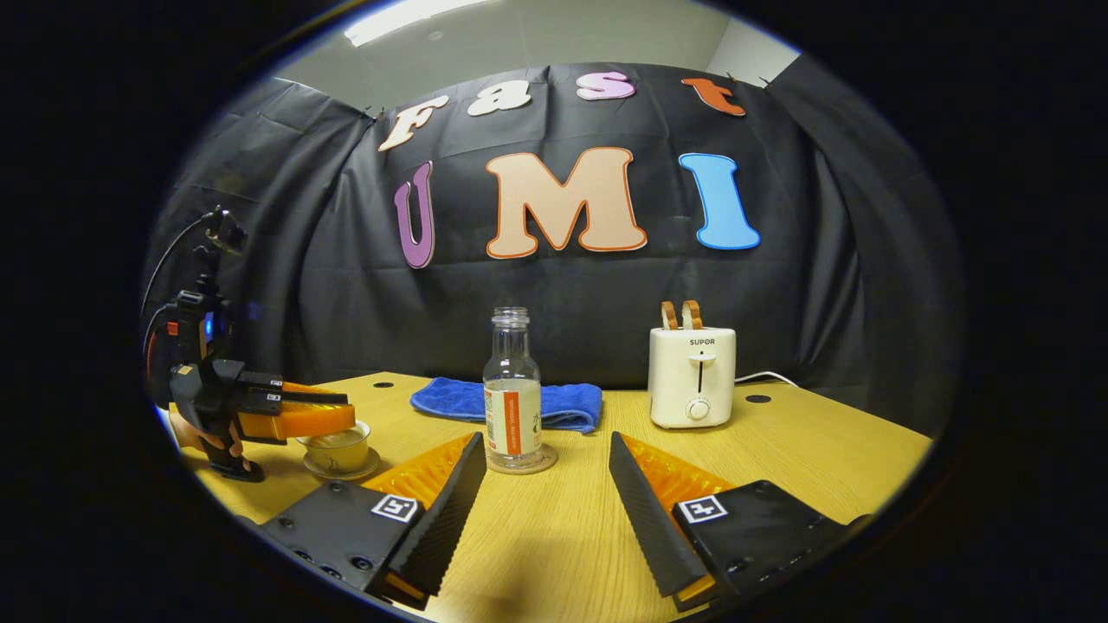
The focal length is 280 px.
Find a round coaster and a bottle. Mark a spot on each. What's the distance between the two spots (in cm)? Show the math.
Round coaster: at (548, 451), depth ≈ 29.9 cm
Bottle: at (513, 407), depth ≈ 25.1 cm
Gap across the image ≈ 8.9 cm
Depth gap = 29.9 - 25.1 = 4.8 cm
Distance = √(gap across the image² + depth gap²) = √(8.9² + 4.8²) = 10.1 cm
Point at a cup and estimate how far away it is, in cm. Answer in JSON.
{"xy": [340, 448], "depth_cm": 17.1}
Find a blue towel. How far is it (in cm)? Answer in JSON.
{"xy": [452, 399], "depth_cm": 44.7}
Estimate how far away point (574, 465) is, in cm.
26.8
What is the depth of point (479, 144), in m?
0.636
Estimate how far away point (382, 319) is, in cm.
73.2
